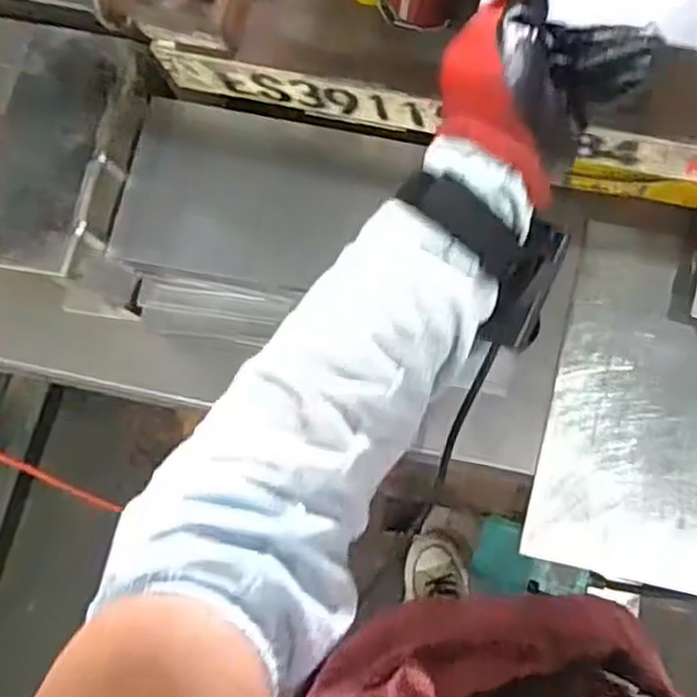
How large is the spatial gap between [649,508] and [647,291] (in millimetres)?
164

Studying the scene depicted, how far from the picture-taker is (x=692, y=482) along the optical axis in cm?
53.2

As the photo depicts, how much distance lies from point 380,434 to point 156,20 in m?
0.34

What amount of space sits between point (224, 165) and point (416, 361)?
0.947 feet

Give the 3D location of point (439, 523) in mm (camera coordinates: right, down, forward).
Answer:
(172, 299, 1344)

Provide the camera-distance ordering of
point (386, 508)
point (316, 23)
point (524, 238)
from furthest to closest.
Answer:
point (386, 508), point (316, 23), point (524, 238)

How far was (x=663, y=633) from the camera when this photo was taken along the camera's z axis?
128.9 centimetres

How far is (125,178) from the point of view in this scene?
0.56m

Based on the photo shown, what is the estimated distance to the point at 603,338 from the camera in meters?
0.56

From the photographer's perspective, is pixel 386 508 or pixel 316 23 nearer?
pixel 316 23

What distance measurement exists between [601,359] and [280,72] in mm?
309

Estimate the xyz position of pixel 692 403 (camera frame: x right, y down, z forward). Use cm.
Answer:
(26.1, 4.2, 54.1)

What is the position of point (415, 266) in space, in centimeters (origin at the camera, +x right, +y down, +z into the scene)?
(3.3, -3.7, 34.1)

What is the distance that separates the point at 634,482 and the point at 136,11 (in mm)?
467

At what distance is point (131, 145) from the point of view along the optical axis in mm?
555

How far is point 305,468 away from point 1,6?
640 millimetres

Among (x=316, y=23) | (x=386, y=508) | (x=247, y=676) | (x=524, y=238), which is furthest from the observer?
(x=386, y=508)

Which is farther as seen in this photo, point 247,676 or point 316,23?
point 316,23

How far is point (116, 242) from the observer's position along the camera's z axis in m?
0.56

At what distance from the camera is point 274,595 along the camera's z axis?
308 mm

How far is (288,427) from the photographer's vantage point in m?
0.33

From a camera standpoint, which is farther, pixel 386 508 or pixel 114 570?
pixel 386 508

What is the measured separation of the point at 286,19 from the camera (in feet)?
1.73
